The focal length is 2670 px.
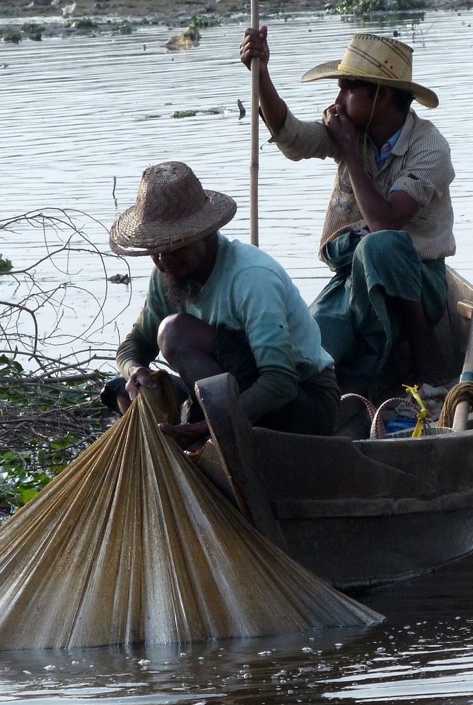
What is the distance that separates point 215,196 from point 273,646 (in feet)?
4.54

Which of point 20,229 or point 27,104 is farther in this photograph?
point 27,104

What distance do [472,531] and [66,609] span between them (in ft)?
6.35

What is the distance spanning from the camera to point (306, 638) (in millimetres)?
6583

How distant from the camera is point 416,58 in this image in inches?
1210

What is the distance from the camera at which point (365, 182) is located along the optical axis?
9.29 metres

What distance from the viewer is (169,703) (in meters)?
5.92

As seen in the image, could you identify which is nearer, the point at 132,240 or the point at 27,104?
the point at 132,240

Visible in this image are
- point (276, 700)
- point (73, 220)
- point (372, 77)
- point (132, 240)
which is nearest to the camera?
point (276, 700)

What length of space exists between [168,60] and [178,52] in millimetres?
2062

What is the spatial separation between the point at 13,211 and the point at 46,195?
103cm

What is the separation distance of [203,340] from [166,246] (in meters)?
0.37

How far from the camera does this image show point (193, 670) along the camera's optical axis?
6.26 m

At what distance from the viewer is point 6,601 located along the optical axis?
658cm

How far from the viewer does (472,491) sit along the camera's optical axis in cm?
788

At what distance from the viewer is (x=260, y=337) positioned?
6934mm

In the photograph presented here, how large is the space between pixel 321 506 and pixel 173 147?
1509cm

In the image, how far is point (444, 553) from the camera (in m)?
7.86

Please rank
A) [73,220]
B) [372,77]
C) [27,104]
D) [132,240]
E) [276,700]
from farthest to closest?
[27,104] > [73,220] > [372,77] > [132,240] > [276,700]

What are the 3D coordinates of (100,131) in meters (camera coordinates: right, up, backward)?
(-1.25, 2.03, -24.54)

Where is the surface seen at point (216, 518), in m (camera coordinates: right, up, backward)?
(-0.05, -0.41, -6.65)

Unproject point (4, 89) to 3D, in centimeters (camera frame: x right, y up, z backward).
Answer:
(-269, 305, -3099)
